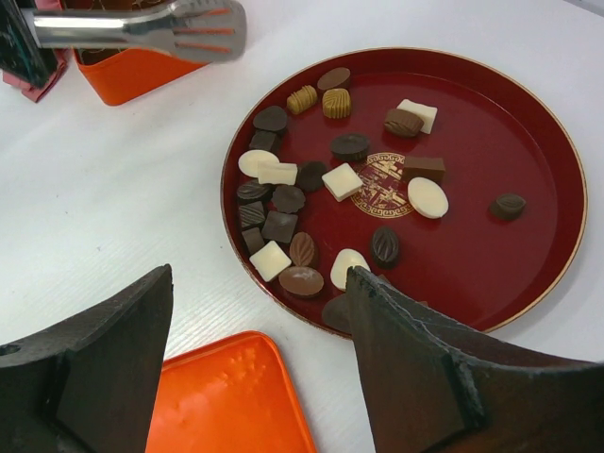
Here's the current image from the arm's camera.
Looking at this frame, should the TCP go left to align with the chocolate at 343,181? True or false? false
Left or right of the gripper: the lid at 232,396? left
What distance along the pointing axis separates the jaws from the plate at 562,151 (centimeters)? 18.4 centimeters
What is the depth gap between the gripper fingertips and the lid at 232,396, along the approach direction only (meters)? 0.017 meters
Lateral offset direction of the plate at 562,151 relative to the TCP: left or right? right
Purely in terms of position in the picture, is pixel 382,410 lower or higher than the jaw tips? lower
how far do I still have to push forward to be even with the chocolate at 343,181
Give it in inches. 7.1 inches
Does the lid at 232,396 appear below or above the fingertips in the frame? below
